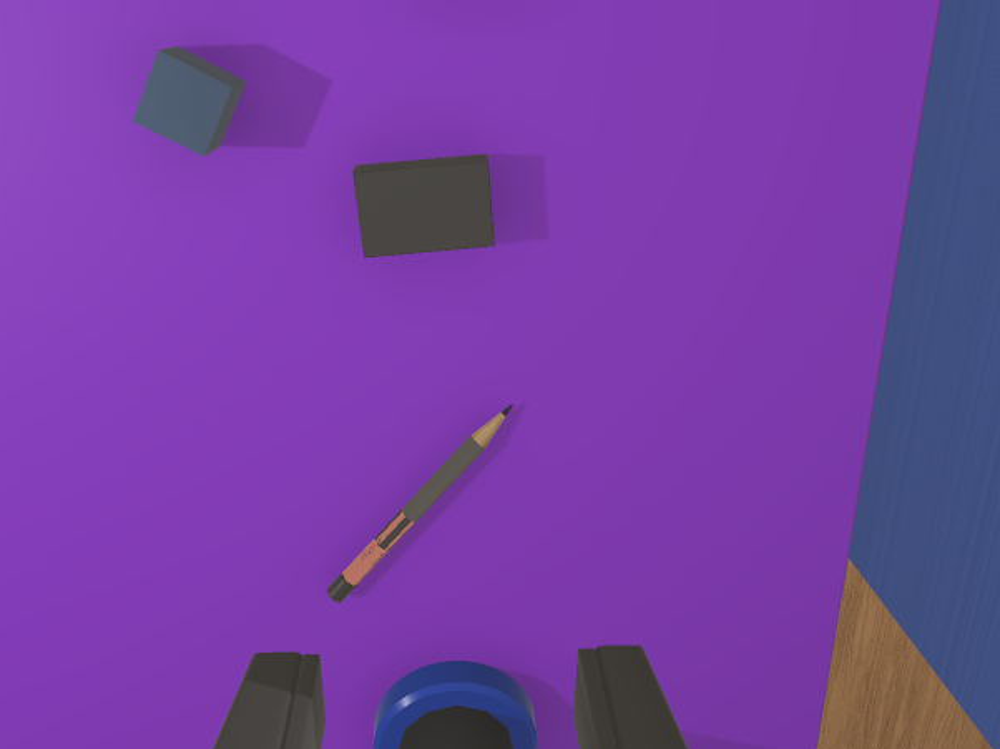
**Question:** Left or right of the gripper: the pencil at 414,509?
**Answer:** Left.

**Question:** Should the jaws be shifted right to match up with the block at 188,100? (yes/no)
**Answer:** No.

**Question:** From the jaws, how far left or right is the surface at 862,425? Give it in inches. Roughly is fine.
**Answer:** 8 inches to the right.

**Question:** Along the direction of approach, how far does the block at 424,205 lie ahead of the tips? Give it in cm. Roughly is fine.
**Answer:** 28 centimetres.

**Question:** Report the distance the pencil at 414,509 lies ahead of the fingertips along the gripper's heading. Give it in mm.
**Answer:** 287 millimetres.

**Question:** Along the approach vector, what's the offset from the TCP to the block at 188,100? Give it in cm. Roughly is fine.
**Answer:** 27 centimetres.

